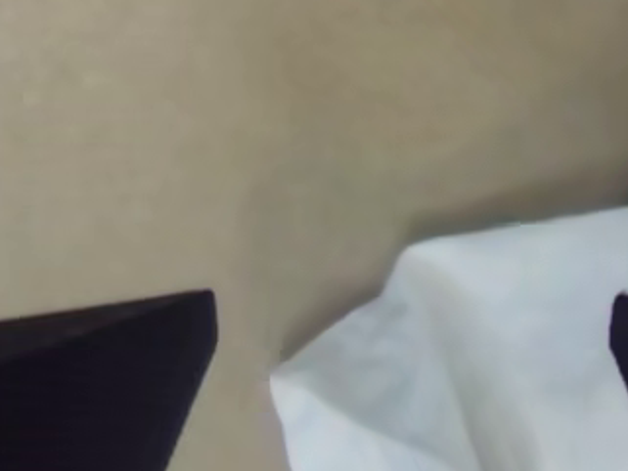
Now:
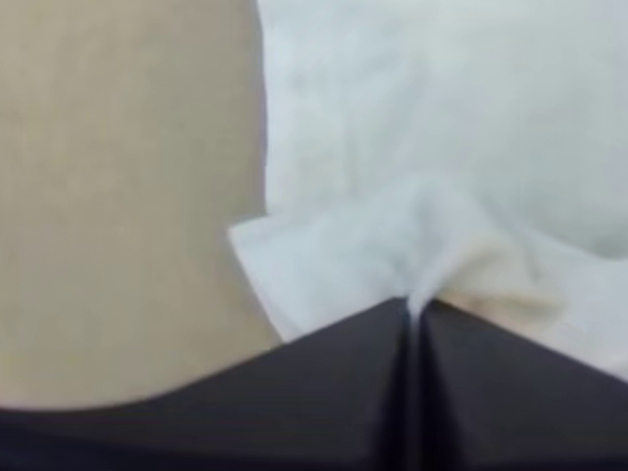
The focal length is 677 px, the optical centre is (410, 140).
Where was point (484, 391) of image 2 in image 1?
on the gripper
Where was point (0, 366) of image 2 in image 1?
out of view
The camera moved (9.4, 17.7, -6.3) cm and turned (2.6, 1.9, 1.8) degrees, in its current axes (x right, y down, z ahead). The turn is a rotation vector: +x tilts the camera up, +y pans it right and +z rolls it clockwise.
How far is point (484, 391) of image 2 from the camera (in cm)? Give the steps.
In image 1: it moves with the camera, so can't triangulate
Depth ≈ 6.2 cm
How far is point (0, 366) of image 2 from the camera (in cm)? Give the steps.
In image 1: out of view, so can't triangulate
Depth ≈ 22.6 cm
